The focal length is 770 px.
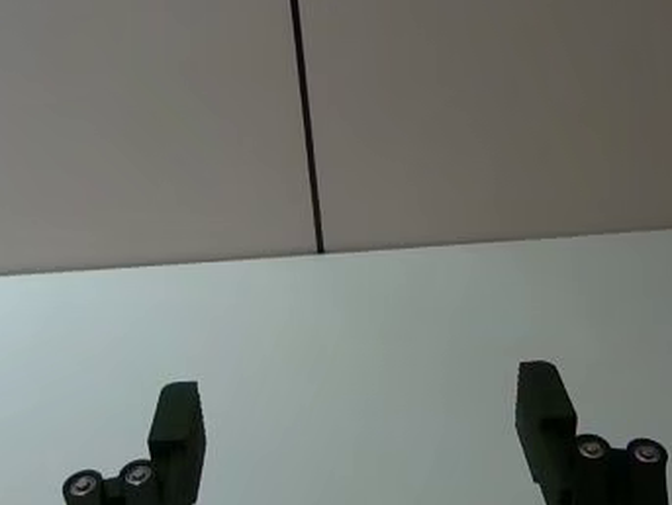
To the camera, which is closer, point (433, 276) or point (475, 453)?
point (475, 453)

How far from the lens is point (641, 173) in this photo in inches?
19.51

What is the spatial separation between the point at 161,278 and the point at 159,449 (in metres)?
0.379

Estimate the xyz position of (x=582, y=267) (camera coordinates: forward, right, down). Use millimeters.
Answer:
(505, 161, 9)

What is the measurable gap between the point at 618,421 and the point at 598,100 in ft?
0.612

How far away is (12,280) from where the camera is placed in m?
0.542

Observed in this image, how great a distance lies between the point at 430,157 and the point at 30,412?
27.9 cm

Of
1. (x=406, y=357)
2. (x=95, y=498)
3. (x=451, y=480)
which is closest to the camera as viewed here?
(x=95, y=498)

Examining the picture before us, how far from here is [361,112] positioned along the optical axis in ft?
1.529

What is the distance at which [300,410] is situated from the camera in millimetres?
436

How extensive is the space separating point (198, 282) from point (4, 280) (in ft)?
0.460

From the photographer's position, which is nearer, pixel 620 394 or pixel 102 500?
pixel 102 500

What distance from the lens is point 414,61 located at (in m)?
0.444

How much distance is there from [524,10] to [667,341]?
0.209 metres

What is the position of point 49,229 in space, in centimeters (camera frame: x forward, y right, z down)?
(52.3, -19.3, -1.6)

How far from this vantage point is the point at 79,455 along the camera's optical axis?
0.422 metres

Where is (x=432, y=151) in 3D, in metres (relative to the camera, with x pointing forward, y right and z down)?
(0.485, 0.061, -0.064)

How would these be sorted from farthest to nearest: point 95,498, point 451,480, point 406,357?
point 406,357 > point 451,480 > point 95,498

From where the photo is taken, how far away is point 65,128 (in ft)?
1.549

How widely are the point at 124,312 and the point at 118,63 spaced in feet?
0.529

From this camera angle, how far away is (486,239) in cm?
53.1

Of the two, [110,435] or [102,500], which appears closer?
[102,500]

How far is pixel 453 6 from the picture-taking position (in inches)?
16.60
